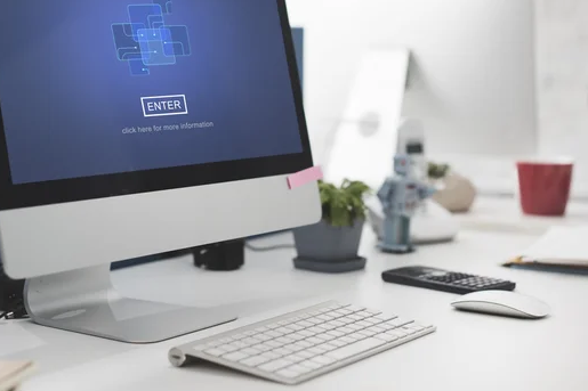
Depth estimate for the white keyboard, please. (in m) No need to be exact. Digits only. 1.3
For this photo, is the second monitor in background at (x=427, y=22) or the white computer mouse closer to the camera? white computer mouse
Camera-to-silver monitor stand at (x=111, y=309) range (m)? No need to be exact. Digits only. 1.4
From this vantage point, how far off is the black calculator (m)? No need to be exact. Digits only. 1.6
